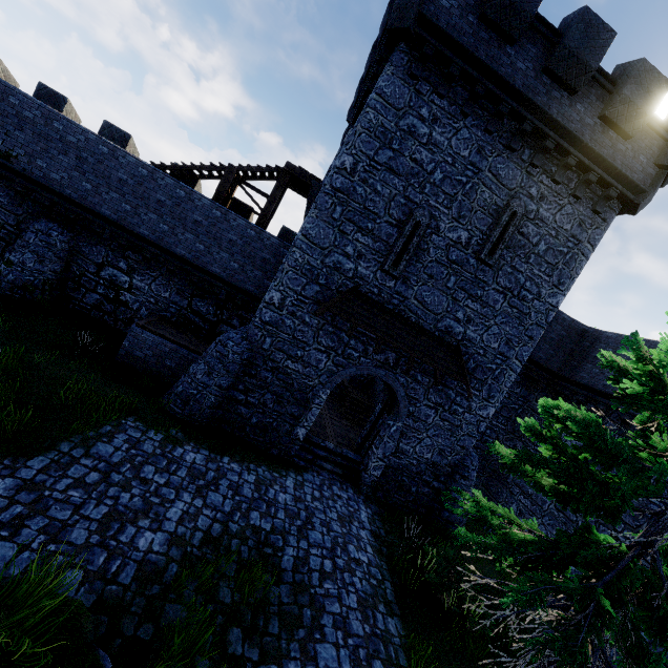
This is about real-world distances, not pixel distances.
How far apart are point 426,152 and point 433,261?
351 cm

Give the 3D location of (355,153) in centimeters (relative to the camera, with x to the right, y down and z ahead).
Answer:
(69, -579, 1080)

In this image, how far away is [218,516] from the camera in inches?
307

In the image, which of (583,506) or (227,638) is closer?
(583,506)

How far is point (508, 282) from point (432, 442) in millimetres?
6670

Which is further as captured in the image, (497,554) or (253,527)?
(253,527)

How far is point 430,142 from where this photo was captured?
434 inches

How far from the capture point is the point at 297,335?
38.1 ft

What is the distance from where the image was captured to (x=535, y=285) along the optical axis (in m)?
12.4

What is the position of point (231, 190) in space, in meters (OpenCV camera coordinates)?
(-4.74, -6.64, 15.56)

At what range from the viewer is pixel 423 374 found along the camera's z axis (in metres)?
12.5

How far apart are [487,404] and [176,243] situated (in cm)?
1382

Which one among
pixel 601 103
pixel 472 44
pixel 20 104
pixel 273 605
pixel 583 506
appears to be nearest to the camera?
pixel 583 506

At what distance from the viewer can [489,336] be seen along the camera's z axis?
1254 centimetres

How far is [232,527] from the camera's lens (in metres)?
7.73

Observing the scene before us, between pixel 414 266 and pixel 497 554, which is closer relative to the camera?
pixel 497 554

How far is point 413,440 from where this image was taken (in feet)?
42.3

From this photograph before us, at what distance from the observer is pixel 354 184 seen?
36.0 feet

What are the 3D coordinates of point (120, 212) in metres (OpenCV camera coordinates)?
(-8.26, -4.69, 12.99)

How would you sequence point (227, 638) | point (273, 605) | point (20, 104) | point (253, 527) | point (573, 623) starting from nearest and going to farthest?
point (573, 623), point (227, 638), point (273, 605), point (253, 527), point (20, 104)

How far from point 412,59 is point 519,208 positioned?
593 centimetres

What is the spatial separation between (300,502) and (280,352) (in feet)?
15.5

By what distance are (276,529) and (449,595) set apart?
4.44m
